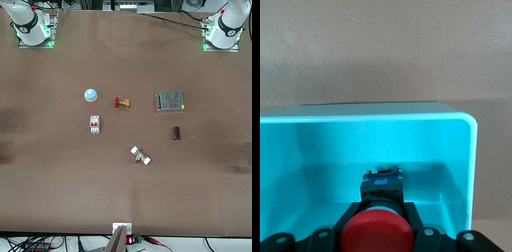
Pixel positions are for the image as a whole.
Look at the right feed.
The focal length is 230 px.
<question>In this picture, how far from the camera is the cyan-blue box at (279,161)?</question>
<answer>181 mm.</answer>
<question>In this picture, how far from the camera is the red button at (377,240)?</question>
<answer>114 mm.</answer>
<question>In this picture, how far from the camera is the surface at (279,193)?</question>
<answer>181 mm.</answer>
